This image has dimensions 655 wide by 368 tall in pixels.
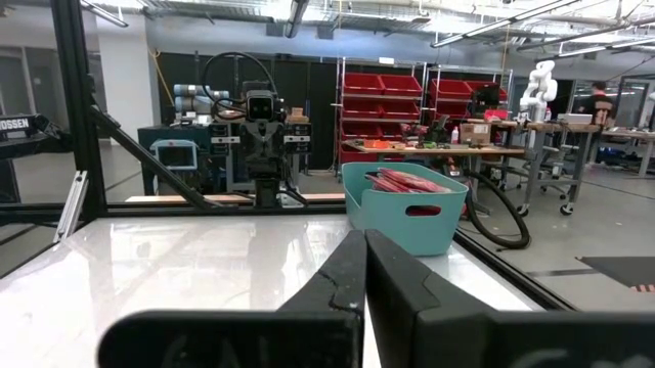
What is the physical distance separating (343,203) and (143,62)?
200.71 inches

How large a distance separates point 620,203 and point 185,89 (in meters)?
4.884

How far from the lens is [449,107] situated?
464.5 centimetres

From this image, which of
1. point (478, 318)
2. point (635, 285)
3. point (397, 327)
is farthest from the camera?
point (635, 285)

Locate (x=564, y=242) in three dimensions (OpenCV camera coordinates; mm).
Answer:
(1982, 477, 2768)

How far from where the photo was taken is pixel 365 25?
16.167 feet

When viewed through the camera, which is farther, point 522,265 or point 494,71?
point 494,71

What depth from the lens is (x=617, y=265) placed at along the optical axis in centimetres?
240.4

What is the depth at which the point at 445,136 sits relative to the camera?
3.582 metres

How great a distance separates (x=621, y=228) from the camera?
3.127 metres

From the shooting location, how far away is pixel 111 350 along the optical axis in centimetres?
3.6

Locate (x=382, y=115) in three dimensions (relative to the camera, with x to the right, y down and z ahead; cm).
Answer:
(71.2, -95.5, 444.5)

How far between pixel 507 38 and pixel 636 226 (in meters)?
3.193

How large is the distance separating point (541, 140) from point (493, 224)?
3.325 feet

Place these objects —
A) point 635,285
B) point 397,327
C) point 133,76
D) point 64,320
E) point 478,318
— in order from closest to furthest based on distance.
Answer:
1. point 478,318
2. point 397,327
3. point 64,320
4. point 635,285
5. point 133,76

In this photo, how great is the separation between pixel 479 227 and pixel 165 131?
2662 mm

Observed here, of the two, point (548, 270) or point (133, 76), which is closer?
point (548, 270)

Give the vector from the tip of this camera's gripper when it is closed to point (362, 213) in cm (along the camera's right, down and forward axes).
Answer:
(4.7, 2.8, 45.8)

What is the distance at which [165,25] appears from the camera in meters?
4.831

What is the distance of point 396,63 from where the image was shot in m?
4.613

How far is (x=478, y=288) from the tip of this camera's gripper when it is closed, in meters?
0.437

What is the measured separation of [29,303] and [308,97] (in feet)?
14.250

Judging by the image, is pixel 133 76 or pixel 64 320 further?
pixel 133 76

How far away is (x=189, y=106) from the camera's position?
2594mm

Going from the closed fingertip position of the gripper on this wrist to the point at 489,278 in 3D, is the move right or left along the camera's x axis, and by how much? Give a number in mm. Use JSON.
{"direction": "right", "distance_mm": 235}

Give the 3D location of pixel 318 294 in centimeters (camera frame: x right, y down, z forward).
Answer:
(-0.2, 2.1, 6.3)

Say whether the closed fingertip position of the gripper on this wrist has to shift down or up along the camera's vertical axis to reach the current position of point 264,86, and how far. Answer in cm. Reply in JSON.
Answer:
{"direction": "up", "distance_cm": 21.3}
